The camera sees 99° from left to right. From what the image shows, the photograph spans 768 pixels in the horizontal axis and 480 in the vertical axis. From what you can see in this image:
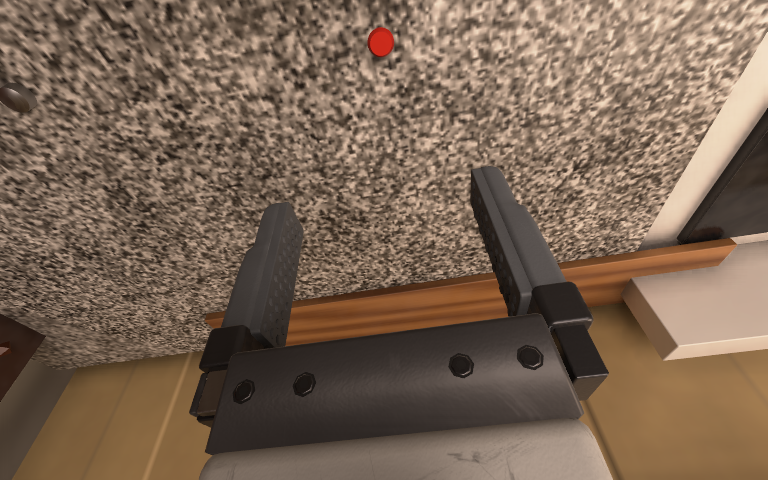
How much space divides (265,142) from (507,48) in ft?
0.80

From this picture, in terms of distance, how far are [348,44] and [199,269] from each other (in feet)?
1.23

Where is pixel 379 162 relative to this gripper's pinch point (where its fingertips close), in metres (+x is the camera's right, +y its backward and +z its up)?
(-0.004, -0.231, 0.070)

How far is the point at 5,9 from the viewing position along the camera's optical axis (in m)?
0.25

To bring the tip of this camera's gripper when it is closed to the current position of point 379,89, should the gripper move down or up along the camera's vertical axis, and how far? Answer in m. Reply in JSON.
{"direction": "up", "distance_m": 0.123}

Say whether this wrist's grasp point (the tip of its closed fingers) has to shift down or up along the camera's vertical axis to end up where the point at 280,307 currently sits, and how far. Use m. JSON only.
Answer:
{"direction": "down", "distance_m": 0.036}

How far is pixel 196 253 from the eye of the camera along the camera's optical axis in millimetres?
453

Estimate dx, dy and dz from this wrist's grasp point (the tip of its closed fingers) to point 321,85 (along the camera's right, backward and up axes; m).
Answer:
(-0.056, -0.168, 0.125)

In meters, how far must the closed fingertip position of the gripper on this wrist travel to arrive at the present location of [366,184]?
0.26

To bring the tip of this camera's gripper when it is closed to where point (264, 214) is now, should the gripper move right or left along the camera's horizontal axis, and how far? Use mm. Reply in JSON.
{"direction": "left", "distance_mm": 44}

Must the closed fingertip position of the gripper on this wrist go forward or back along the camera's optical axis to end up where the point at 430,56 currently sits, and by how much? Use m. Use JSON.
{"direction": "forward", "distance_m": 0.155}

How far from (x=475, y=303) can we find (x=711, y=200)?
34.6 cm

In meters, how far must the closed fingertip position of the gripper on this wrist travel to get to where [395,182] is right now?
0.26

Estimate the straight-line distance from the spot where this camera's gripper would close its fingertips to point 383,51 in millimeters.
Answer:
206

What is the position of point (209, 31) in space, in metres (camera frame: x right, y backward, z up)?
(-0.139, -0.263, 0.167)

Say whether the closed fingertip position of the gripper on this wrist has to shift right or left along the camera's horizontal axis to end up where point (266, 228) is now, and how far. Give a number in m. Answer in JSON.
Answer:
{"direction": "left", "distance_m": 0.041}

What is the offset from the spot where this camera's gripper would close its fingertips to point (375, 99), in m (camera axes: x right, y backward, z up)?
(-0.007, -0.180, 0.117)

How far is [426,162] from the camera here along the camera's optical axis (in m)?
0.36

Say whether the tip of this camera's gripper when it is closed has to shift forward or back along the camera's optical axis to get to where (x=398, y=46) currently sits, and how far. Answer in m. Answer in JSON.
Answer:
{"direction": "forward", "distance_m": 0.148}

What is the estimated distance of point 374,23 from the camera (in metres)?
0.26
